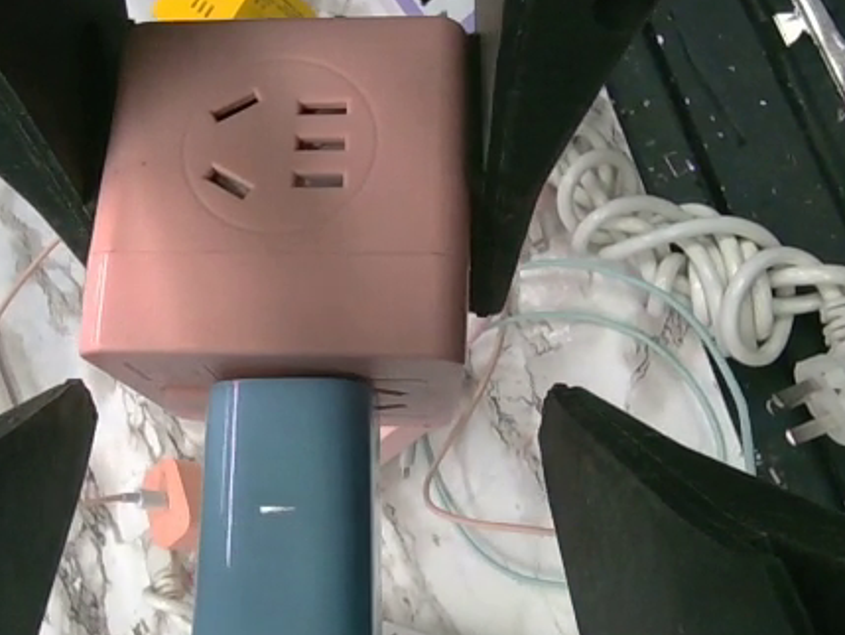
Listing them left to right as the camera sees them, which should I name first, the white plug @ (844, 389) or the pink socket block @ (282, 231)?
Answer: The pink socket block
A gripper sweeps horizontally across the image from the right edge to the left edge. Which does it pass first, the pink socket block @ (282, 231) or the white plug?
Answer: The white plug
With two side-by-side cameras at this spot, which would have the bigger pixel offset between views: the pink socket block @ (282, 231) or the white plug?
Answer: The pink socket block
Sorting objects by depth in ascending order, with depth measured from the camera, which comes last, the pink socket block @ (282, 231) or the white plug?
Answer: The white plug
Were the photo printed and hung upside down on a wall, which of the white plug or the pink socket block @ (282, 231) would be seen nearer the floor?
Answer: The pink socket block
